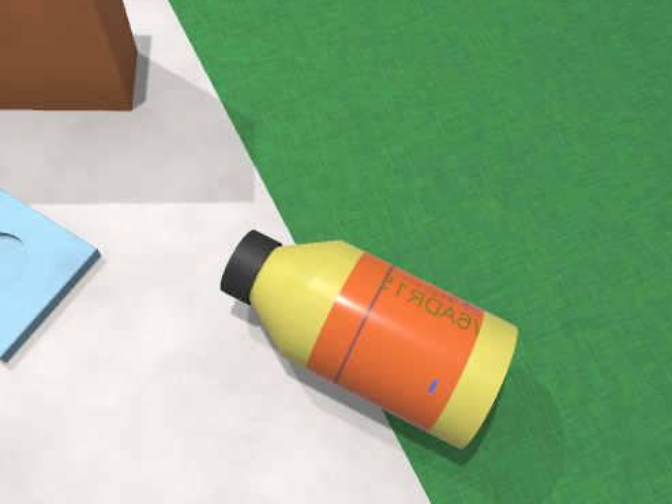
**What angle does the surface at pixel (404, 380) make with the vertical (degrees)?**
45°

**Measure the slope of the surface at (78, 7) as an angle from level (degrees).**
90°

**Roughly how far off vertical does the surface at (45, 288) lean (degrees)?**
90°

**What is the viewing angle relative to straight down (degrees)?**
24°

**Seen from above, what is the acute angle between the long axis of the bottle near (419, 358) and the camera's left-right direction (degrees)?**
27°

